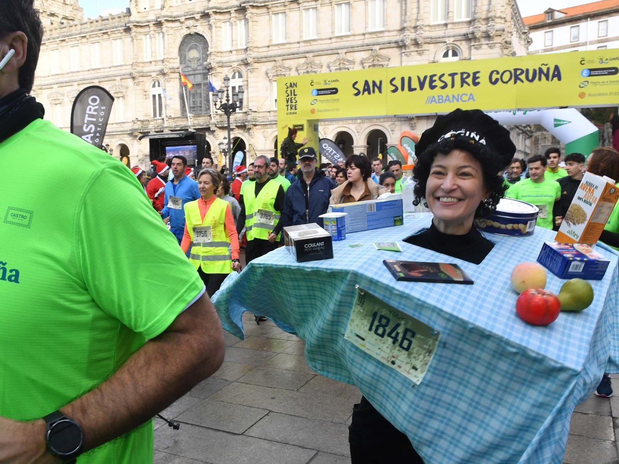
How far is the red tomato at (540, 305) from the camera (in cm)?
163.9
